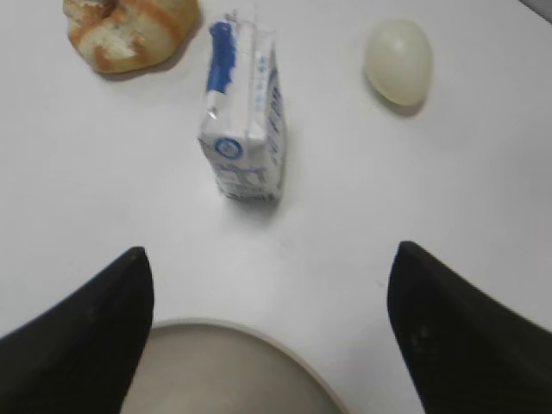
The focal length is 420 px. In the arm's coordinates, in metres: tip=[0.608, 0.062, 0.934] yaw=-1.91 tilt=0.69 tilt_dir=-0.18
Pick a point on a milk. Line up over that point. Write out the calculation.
Milk: pixel (242, 135)
Going straight down, the gripper lands at: (300, 292)
Gap right in the image ≈ -0.021 m
Gap up in the image ≈ 0.070 m
Image right, in the arm's axes = (cos(yaw), sin(yaw)) = (cos(-1.91), sin(-1.91)) = (-0.333, -0.943)
Image up, in the arm's axes = (-sin(yaw), cos(yaw)) = (0.943, -0.333)
Move = gap right × image right + gap up × image up = -0.021 × (-0.333, -0.943) + 0.070 × (0.943, -0.333) = (0.073, -0.004) m
Target = tip + move = (0.608, 0.062) + (0.073, -0.004) = (0.681, 0.058) m
Length of the move = √(0.073² + (-0.004)²) = 0.073 m
Already lined up (within 0.02 m)? 0.073 ≥ 0.02, so no
